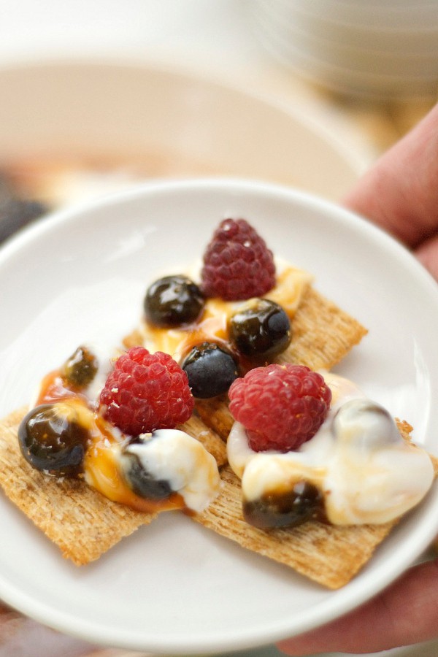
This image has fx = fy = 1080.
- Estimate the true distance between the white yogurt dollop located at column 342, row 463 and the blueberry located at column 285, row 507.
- 1.7 centimetres.
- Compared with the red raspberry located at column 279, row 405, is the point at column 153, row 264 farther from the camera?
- Yes.
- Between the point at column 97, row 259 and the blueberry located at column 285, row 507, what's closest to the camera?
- The blueberry located at column 285, row 507.
